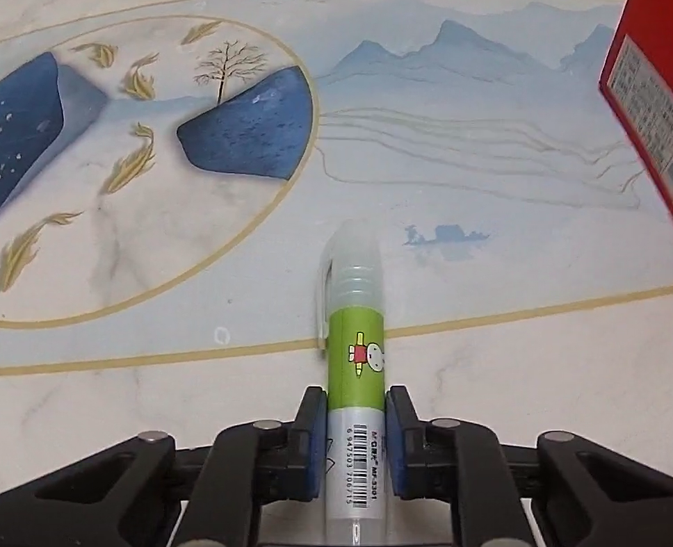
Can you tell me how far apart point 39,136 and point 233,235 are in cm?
14.7

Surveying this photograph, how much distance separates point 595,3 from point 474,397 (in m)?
0.373

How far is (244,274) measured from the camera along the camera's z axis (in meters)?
0.204

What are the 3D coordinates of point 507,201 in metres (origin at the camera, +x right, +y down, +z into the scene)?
(0.078, -0.033, 0.227)

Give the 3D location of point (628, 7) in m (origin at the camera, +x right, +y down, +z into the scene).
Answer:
(0.163, -0.151, 0.232)

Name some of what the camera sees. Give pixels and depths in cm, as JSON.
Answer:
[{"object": "green-labelled pen", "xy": [357, 362], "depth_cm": 15.3}]

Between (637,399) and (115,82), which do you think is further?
(115,82)

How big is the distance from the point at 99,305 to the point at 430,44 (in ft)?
0.804

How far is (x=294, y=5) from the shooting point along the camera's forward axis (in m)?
0.330

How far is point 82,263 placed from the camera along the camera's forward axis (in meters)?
0.207

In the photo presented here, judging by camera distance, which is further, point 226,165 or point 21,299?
point 226,165

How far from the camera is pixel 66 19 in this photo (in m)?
0.337

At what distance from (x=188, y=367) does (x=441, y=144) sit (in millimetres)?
158

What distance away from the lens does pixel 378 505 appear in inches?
5.06

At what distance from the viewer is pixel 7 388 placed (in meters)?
0.173

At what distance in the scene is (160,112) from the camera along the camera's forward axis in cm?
26.2

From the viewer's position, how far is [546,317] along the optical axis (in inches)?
7.61

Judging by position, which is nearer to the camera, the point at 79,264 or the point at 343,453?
the point at 343,453
